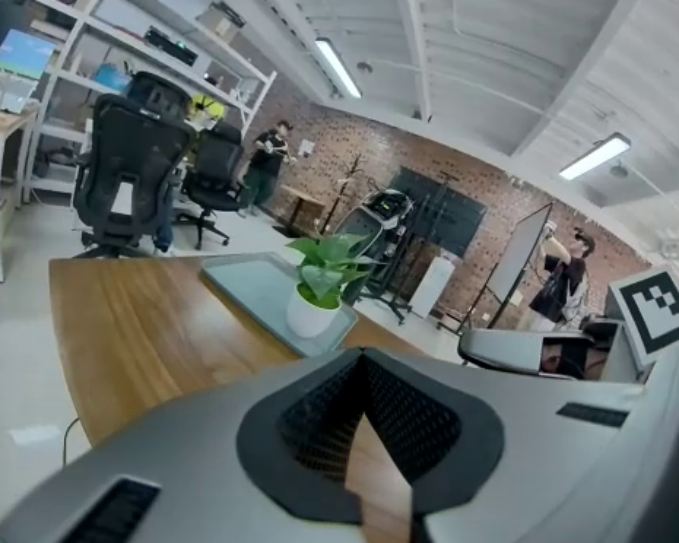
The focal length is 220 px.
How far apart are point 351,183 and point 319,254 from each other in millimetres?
3450

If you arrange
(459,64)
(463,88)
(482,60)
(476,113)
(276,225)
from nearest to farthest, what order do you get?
(482,60)
(459,64)
(463,88)
(476,113)
(276,225)

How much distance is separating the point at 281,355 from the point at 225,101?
275.9 centimetres

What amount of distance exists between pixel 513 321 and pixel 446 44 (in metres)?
3.76

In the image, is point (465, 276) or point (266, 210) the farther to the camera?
point (266, 210)

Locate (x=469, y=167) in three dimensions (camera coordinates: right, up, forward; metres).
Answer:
(1.974, 1.549, 2.744)

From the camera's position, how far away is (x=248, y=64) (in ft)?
5.44

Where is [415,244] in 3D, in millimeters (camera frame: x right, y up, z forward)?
(1111, 380, 3083)

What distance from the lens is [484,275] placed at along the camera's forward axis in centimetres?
288.9

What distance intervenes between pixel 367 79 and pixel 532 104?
251.5cm

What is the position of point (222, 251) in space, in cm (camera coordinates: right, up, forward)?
(-116.1, 16.8, 208.4)

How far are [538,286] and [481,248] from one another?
1.09 m

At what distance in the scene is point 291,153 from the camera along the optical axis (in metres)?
3.93

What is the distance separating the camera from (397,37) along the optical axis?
5.037 ft

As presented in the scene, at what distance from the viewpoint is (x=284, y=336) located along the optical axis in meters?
0.39

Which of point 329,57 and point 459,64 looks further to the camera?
point 329,57

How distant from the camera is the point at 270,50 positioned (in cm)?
219.1

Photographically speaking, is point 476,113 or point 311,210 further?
point 311,210

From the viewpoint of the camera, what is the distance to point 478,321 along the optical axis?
9.824 feet

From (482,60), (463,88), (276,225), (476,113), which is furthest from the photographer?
(276,225)

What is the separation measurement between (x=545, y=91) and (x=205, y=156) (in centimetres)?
352.6

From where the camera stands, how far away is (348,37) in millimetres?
1851

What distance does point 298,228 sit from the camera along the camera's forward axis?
3908mm
